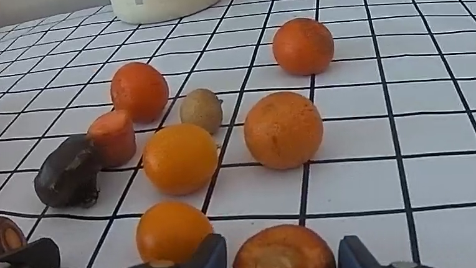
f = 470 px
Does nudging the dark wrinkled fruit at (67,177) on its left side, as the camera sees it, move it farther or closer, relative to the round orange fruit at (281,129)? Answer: closer
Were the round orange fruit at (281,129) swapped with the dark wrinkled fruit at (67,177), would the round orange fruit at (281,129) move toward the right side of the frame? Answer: no
